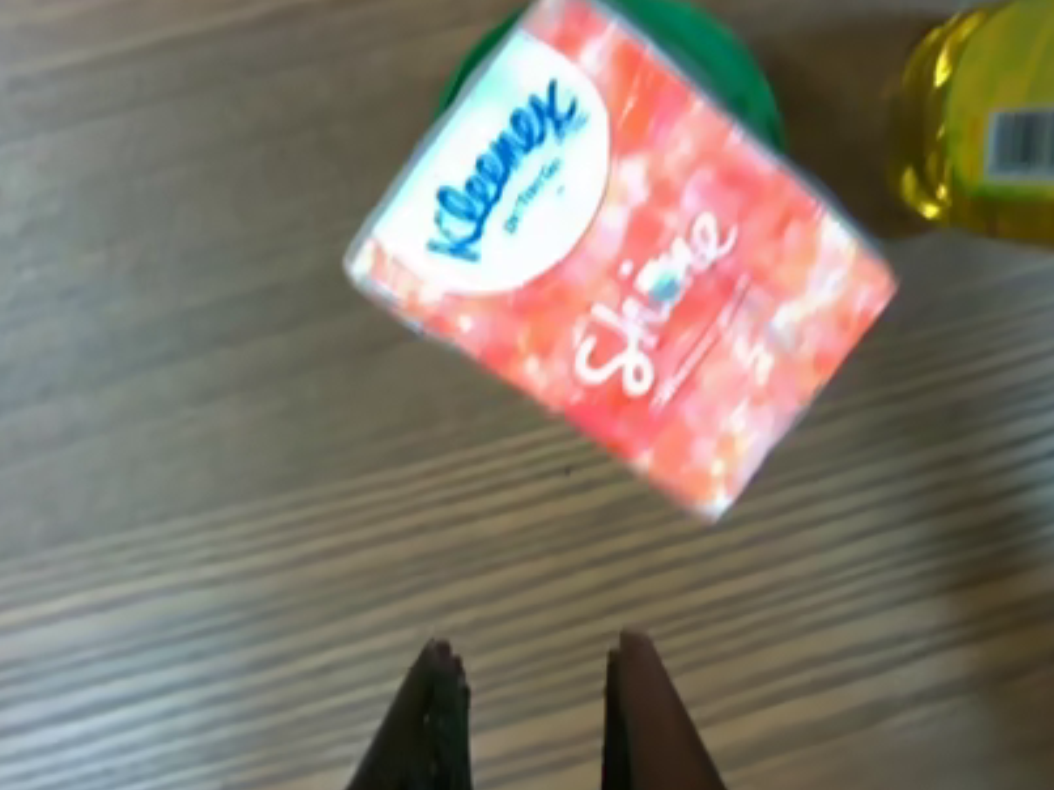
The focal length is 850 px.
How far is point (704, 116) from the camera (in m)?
0.126
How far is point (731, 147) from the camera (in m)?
0.128
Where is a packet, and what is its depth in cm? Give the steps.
Pixel: (597, 239)
Edges: (445, 115), (808, 398)
Apparent size = sqrt((808 - 445)^2 + (398 - 115)^2) = 460 px
True size ≈ 7.2 cm
Depth = focal length * true size / apparent size = 850 * 7.2 / 460 = 13.3 cm
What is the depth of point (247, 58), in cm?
21.5
